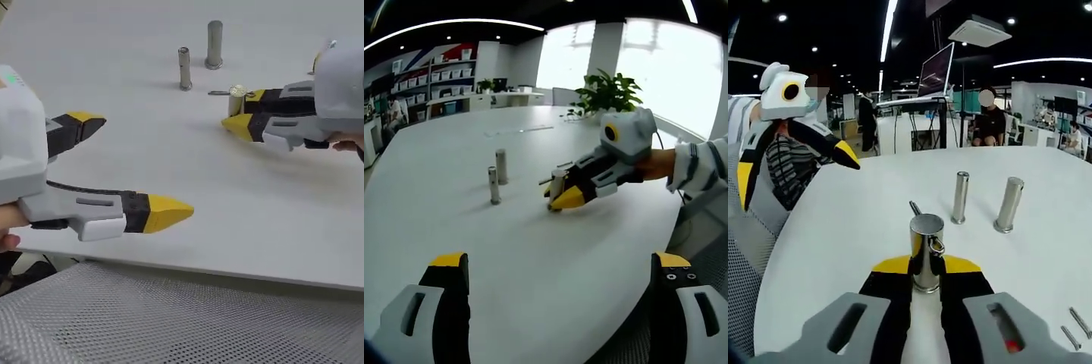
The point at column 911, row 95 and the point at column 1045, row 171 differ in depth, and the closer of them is the point at column 1045, row 171.
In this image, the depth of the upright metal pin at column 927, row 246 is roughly 83 millimeters.
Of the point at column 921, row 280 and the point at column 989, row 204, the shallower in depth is the point at column 921, row 280.
